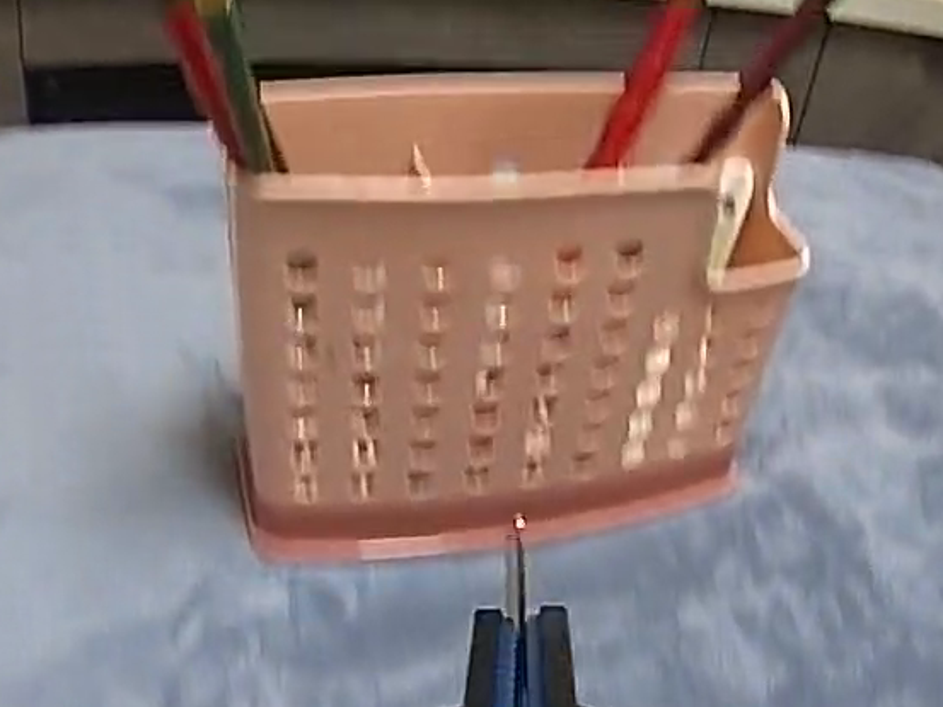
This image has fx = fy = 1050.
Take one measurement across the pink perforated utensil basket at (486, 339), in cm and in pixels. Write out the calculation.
Physical span ≈ 15.7 cm
Edges: (510, 77), (535, 537)
Span in the image = sqrt((535 - 510)^2 + (537 - 77)^2) = 461 px
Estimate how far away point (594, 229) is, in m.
0.290
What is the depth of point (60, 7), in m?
0.748
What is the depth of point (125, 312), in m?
0.440
